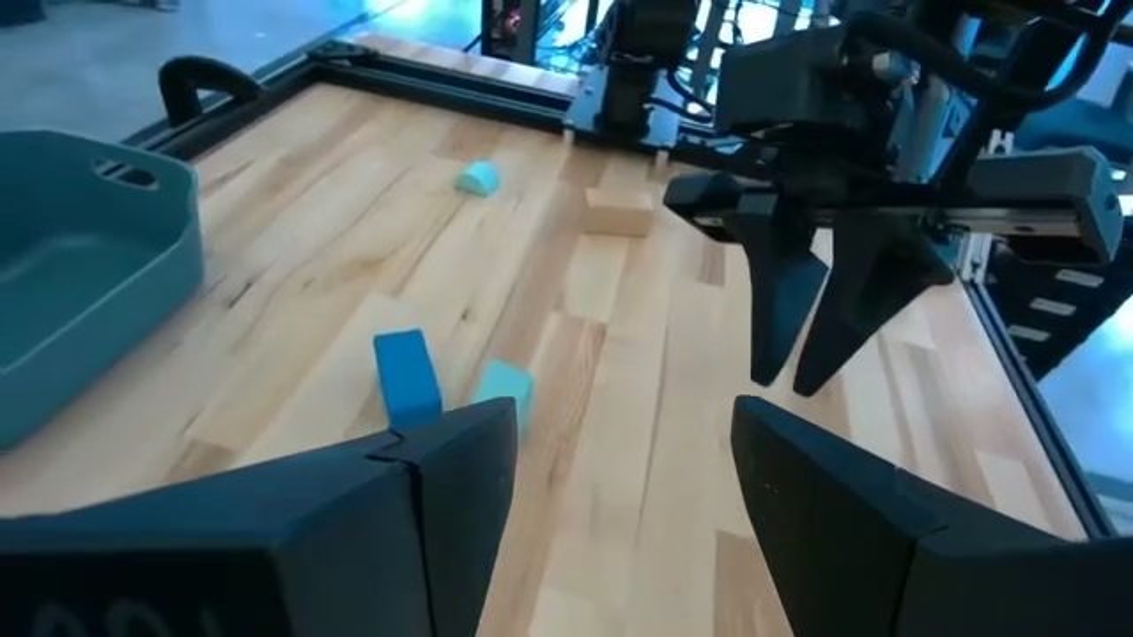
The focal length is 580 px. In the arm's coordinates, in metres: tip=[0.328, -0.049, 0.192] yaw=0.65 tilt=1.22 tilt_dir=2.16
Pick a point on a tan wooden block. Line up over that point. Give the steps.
Tan wooden block: at (620, 209)
Going straight down, the gripper lands: below the picture
Gap right in the picture ≈ 0.059 m
Gap up in the picture ≈ 0.385 m
Picture right, in the arm's axes = (cos(yaw), sin(yaw)) = (cos(0.65), sin(0.65)) = (0.796, 0.605)
Picture up, in the arm's axes = (-sin(yaw), cos(yaw)) = (-0.605, 0.796)
Move = gap right × picture right + gap up × picture up = 0.059 × (0.796, 0.605) + 0.385 × (-0.605, 0.796) = (-0.186, 0.342) m
New position = tip + move = (0.328, -0.049) + (-0.186, 0.342) = (0.142, 0.293) m
Length of the move = √((-0.186)² + 0.342²) = 0.389 m
Lined up before moving (within 0.02 m)? 0.389 ≥ 0.02, so no
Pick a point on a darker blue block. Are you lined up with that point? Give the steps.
Darker blue block: at (408, 377)
Going straight down, the gripper lands: below the picture
Gap right in the picture ≈ -0.079 m
Gap up in the picture ≈ 0.161 m
Picture right, in the arm's axes = (cos(yaw), sin(yaw)) = (cos(0.65), sin(0.65)) = (0.796, 0.605)
Picture up, in the arm's axes = (-sin(yaw), cos(yaw)) = (-0.605, 0.796)
Move = gap right × picture right + gap up × picture up = -0.079 × (0.796, 0.605) + 0.161 × (-0.605, 0.796) = (-0.160, 0.080) m
New position = tip + move = (0.328, -0.049) + (-0.160, 0.080) = (0.168, 0.031) m
Length of the move = √((-0.160)² + 0.080²) = 0.179 m
Lined up (within 0.02 m)? 0.179 ≥ 0.02, so no
